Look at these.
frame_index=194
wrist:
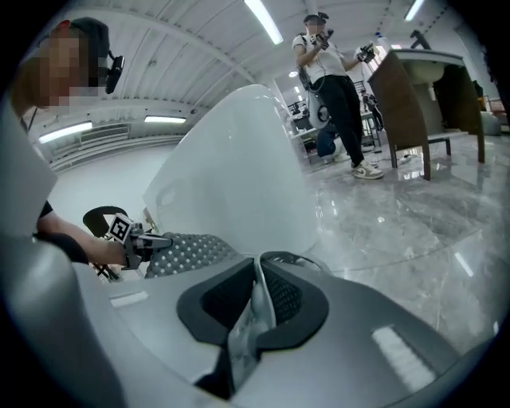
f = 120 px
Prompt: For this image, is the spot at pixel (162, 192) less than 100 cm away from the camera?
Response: Yes

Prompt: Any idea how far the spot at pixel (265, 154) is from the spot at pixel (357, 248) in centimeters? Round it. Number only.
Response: 40

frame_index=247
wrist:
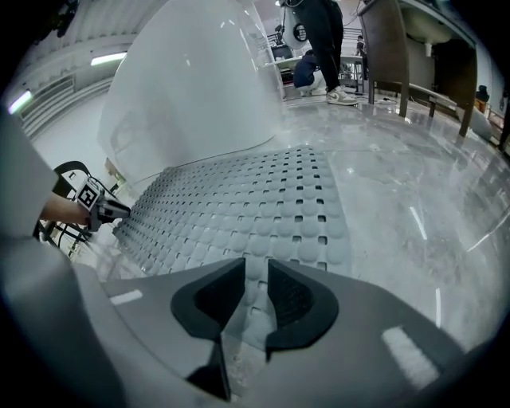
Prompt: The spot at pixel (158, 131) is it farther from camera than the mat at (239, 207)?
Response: Yes

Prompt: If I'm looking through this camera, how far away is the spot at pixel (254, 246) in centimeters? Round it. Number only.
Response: 12

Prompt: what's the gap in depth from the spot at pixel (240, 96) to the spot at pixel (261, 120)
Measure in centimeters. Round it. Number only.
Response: 6

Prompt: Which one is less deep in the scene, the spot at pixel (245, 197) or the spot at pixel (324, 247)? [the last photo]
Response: spot at pixel (324, 247)

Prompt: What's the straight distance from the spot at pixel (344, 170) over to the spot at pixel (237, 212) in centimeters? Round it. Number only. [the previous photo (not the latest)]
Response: 131

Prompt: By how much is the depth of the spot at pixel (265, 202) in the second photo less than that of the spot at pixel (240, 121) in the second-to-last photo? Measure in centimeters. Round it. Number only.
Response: 15

